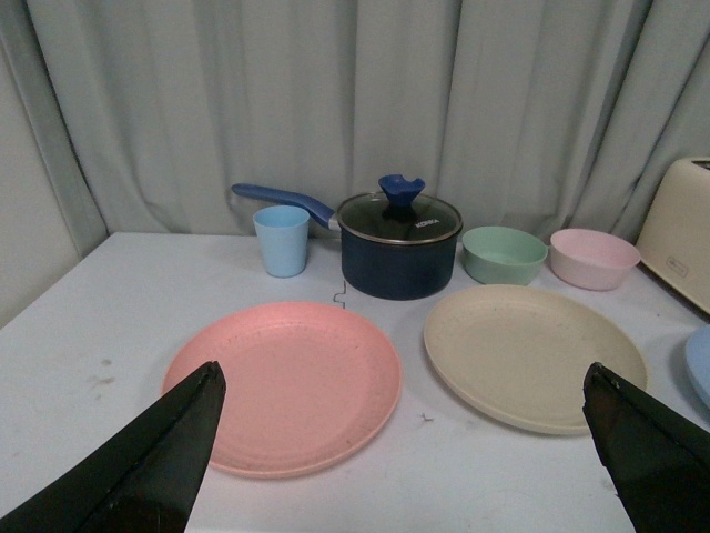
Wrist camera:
[request] Point to a beige plate, then give the depth in mm.
[reply] (533, 355), 485 mm
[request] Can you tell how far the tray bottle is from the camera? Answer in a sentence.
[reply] I can't spot any tray bottle.
[request] Find the depth of pixel (488, 29). Tell me briefly.
[reply] About 527 mm.
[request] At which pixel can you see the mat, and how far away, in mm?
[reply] I can't spot any mat.
[request] which of pixel (123, 40) and the pink plate at (290, 383) does the camera see from farther away
Answer in a sentence.
[reply] Pixel (123, 40) is further away.
